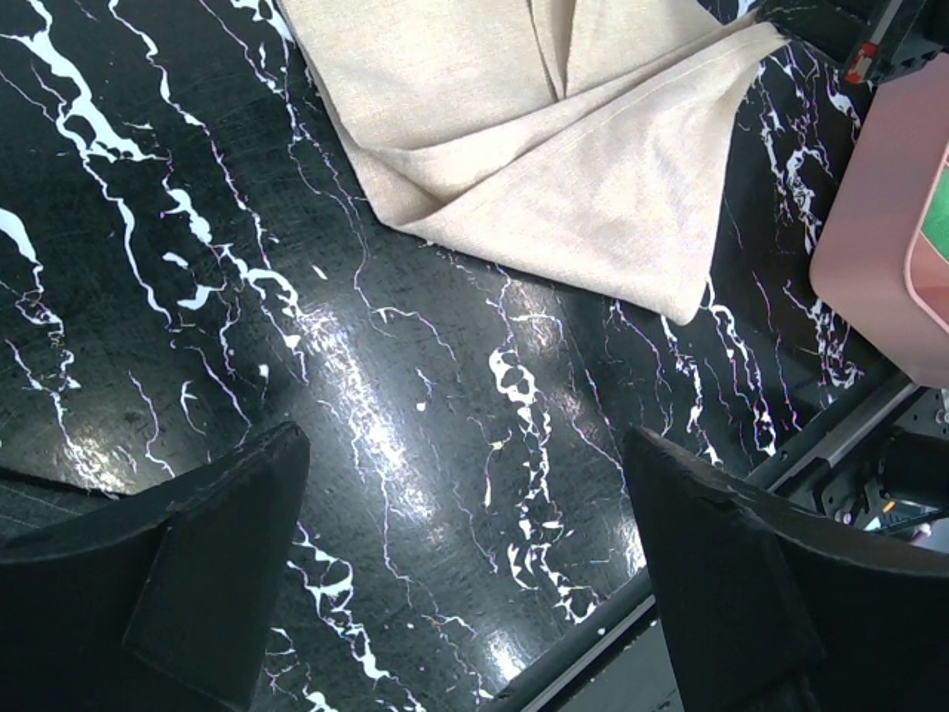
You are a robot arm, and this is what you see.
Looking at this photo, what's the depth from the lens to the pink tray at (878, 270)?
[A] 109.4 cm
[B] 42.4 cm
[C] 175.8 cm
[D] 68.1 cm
[B]
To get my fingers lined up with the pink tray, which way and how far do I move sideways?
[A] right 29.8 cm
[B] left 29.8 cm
[A]
